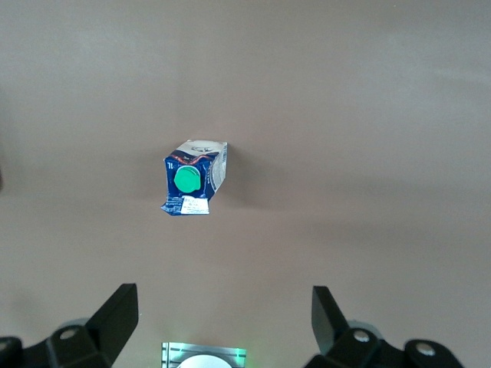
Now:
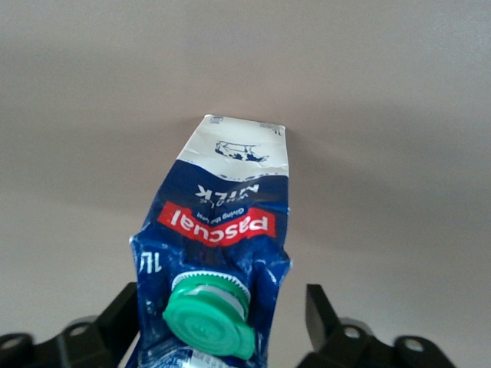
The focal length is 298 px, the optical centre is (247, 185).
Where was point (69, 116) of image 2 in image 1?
[119, 147]
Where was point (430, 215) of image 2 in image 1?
[310, 182]
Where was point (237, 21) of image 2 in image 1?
[199, 97]
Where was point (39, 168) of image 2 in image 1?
[101, 176]
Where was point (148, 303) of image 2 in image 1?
[168, 178]
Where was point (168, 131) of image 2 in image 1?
[169, 150]
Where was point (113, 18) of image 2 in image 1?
[143, 100]
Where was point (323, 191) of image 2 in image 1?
[251, 174]
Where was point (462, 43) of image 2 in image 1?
[298, 98]
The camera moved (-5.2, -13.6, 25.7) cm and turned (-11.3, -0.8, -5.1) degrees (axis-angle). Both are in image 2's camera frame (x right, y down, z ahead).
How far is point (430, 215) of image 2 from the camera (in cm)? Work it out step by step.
Match in image 1: (310, 182)
Lens distortion: small
With the camera's turn undone = (310, 182) rotated by (11.3, 0.8, 5.1) degrees = (318, 128)
Shift in x = 318 - 430 = -112 px
Pixels from centre = 318 - 247 = 71 px
Depth = (focal length * move right - pixels from centre * move ahead) / shift = (298 * (-5.2) - 71 * 25.7) / (-112) = (-1549.6 - 1824.7) / (-112) = -3374.3 / (-112) = 30.1 cm
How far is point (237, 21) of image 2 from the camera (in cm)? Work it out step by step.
Match in image 1: (199, 97)
Lens distortion: small
With the camera's turn undone = (199, 97) rotated by (11.3, 0.8, 5.1) degrees = (211, 24)
Shift in x = 211 - 237 = -26 px
Pixels from centre = 211 - 247 = -36 px
Depth = (focal length * move right - pixels from centre * move ahead) / shift = (298 * (-5.2) - (-36) * 25.7) / (-26) = (-1549.6 - (-925.2)) / (-26) = -624.4 / (-26) = 24.0 cm
